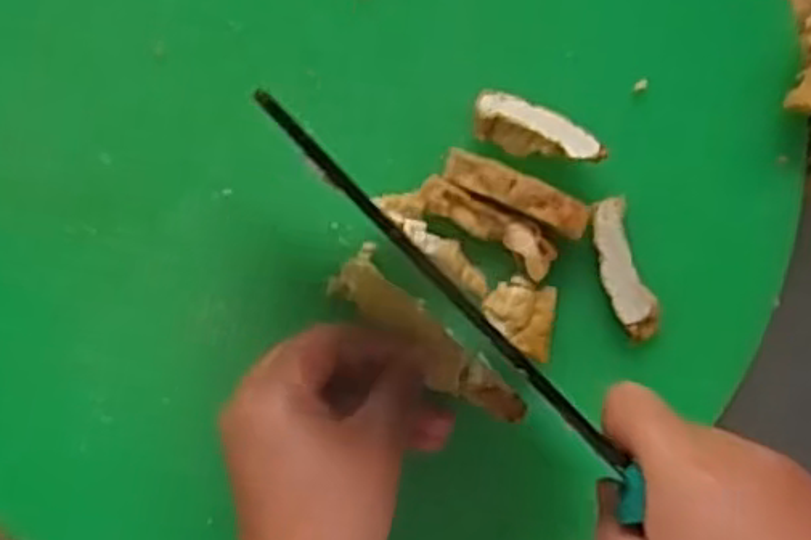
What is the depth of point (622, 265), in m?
0.388
